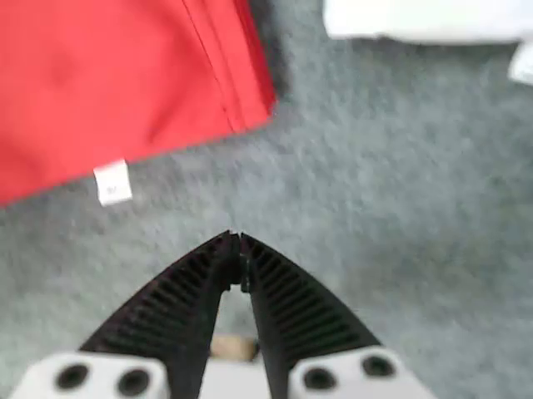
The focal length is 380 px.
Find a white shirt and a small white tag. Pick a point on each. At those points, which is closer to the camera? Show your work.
White shirt: pixel (425, 19), depth ≈ 12.5 cm
Small white tag: pixel (112, 181), depth ≈ 19.2 cm
Depths: 12.5 < 19.2
Closer to the camera: white shirt
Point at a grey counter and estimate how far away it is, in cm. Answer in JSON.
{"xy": [400, 191], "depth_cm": 18.3}
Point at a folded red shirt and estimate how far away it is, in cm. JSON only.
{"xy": [109, 75], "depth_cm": 16.8}
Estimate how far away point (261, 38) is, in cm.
15.8
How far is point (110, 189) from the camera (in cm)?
19.4
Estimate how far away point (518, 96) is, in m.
0.161
